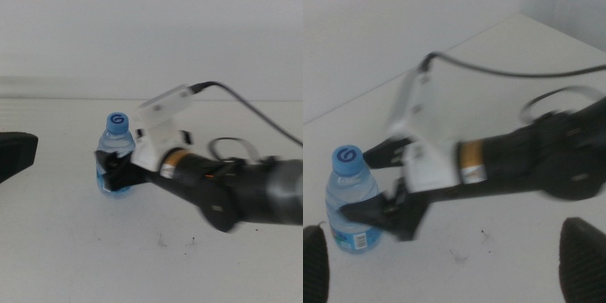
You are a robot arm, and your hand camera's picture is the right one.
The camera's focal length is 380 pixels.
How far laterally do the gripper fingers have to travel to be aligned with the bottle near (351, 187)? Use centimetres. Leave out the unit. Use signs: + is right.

-8.8

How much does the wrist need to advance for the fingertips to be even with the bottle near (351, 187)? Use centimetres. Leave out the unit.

25.7

